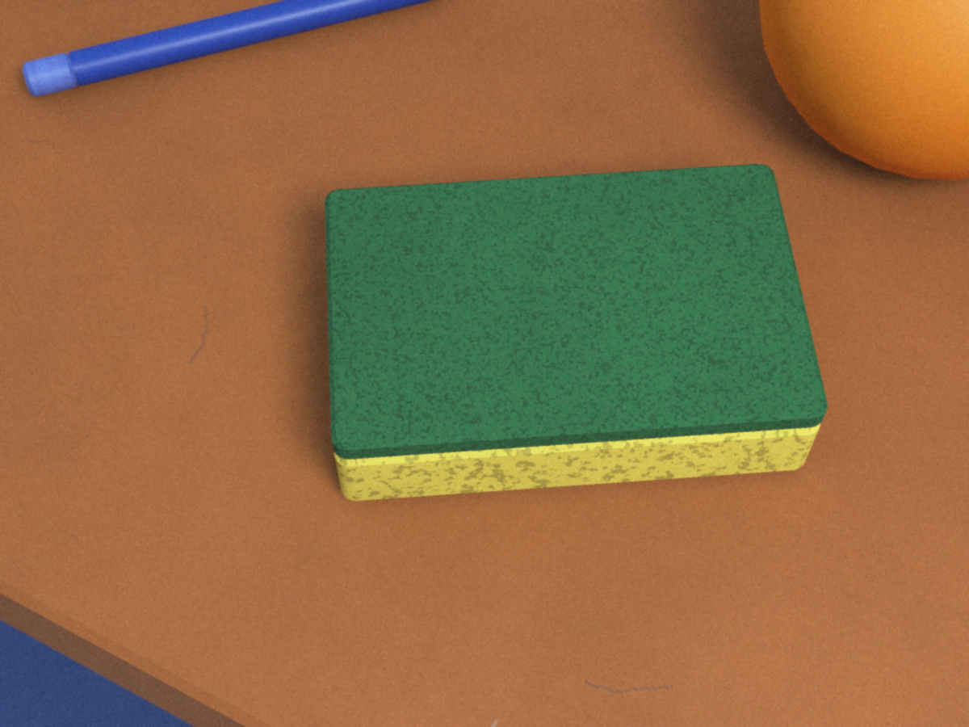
does the spot at pixel (x=471, y=401) sit closer to the lens than the spot at pixel (x=883, y=222) does
=> yep
What distance separates the sponge @ (x=566, y=332) from the camera in millimetres?
=> 289 mm
I'd like the distance from the camera to the spot at pixel (x=883, y=127). Give it in millimetres.
=> 303 mm
